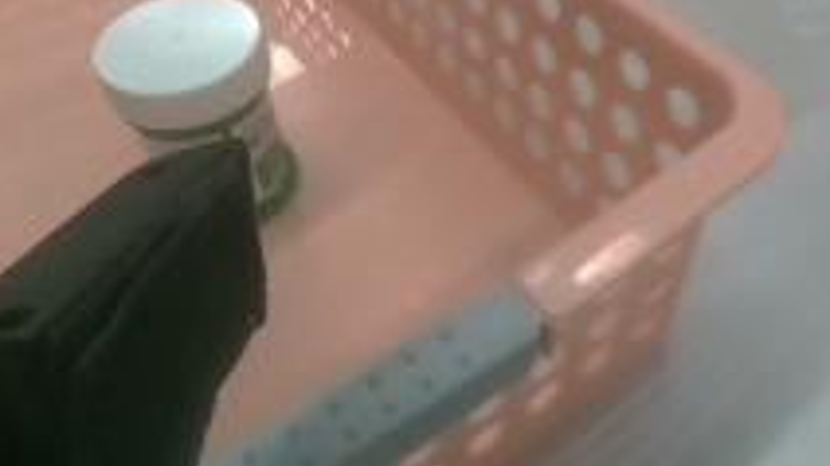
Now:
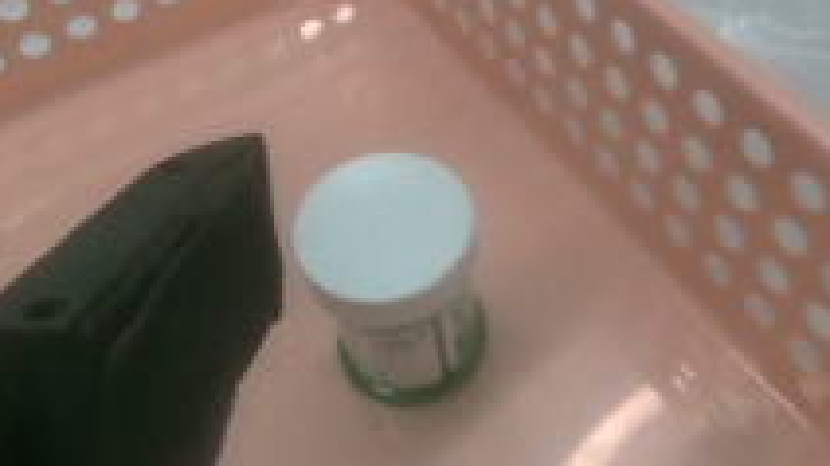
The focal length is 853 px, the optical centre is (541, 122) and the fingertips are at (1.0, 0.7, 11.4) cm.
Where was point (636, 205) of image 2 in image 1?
[444, 73]
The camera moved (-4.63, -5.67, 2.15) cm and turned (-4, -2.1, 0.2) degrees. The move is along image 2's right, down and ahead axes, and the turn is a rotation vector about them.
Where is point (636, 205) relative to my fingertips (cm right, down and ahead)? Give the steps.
In image 1: (444, 73)
Lens distortion: small
With the camera's turn undone = (444, 73) rotated by (4, 2.1, -0.2) degrees = (475, 13)
Shift in y = 13 - 205 = -192 px
Pixels from centre = 13 - 122 = -109 px
Depth = (focal length * move down - pixels from centre * move ahead) / shift = (853 * (-5.67) - (-109) * 2.15) / (-192) = (-4836.51 - (-234.35)) / (-192) = -4602.16 / (-192) = 24.0 cm
Right of the camera = (x - centre x) * depth / focal length = (636 - 541) * 24.0 / 853 = 2.7 cm
Down from the camera = (y - centre y) * depth / focal length = (205 - 122) * 24.0 / 853 = 2.3 cm
Offset = (right, down, depth) - fingertips = (2.7, 2.3, 24.0) - (1.0, 0.7, 11.4) = (1.7, 1.6, 12.6) cm
Between the fingers? no
